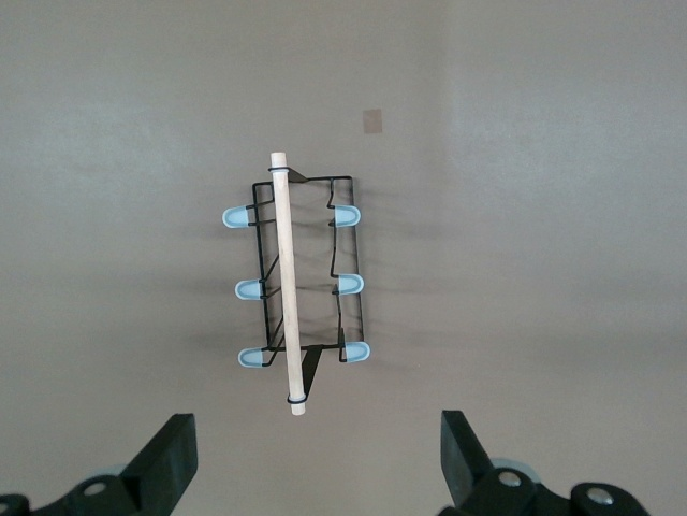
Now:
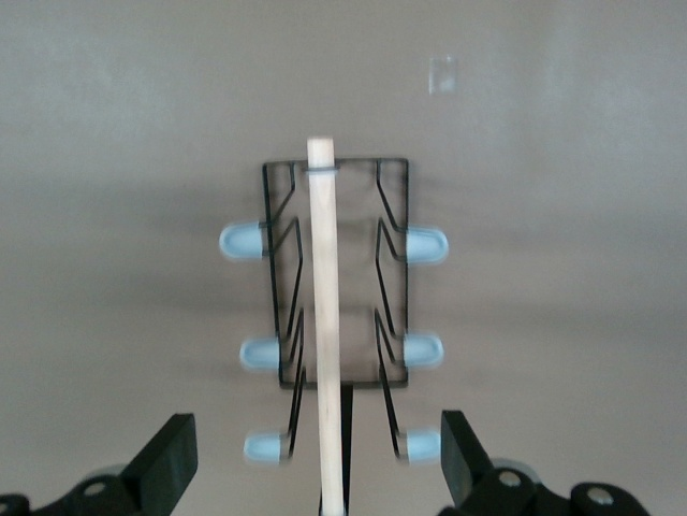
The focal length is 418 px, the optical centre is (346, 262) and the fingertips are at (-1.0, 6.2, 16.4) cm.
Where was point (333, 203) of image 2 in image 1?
[286, 187]
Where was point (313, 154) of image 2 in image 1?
[273, 160]
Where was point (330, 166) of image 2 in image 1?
[284, 166]
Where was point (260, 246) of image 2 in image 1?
[247, 219]
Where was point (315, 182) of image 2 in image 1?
[275, 176]
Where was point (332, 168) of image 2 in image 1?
[285, 167]
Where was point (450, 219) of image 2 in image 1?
[385, 218]
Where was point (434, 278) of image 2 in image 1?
[378, 261]
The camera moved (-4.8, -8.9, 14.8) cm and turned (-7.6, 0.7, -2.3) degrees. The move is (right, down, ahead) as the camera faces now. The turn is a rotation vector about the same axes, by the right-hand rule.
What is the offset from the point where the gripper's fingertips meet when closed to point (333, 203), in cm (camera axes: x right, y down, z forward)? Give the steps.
In image 1: (286, 187)
Lens distortion: small
With the camera's turn undone = (286, 187) rotated by (7.6, -0.7, 2.3) degrees = (283, 125)
Disparity in y = 125 - 203 = -78 px
Pixels from centre = 125 - 262 = -137 px
Depth = (focal length · move down - pixels from centre · move ahead) / disparity = (418 · (-8.9) - (-137) · 14.8) / (-78) = (-3720.2 - (-2027.6)) / (-78) = -1692.6 / (-78) = 21.7 cm
Right of the camera = (x - centre x) · depth / focal length = (333 - 346) · 21.7 / 418 = -0.7 cm
Down from the camera = (y - centre y) · depth / focal length = (203 - 262) · 21.7 / 418 = -3.1 cm
Offset = (right, down, depth) - fingertips = (-0.7, -3.1, 21.7) - (-1.0, 6.2, 16.4) = (0.3, -9.3, 5.3) cm
Between the fingers? no
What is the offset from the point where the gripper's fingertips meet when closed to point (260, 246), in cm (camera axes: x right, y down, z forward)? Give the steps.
In image 1: (247, 219)
Lens distortion: small
With the camera's turn undone = (247, 219) rotated by (7.6, -0.7, 2.3) degrees = (242, 157)
Disparity in y = 157 - 246 = -89 px
Pixels from centre = 157 - 262 = -105 px
Depth = (focal length · move down - pixels from centre · move ahead) / disparity = (418 · (-8.9) - (-105) · 14.8) / (-89) = (-3720.2 - (-1554)) / (-89) = -2166.2 / (-89) = 24.3 cm
Right of the camera = (x - centre x) · depth / focal length = (260 - 346) · 24.3 / 418 = -5.0 cm
Down from the camera = (y - centre y) · depth / focal length = (246 - 262) · 24.3 / 418 = -0.9 cm
Offset = (right, down, depth) - fingertips = (-5.0, -0.9, 24.3) - (-1.0, 6.2, 16.4) = (-4.0, -7.1, 7.9) cm
Between the fingers? no
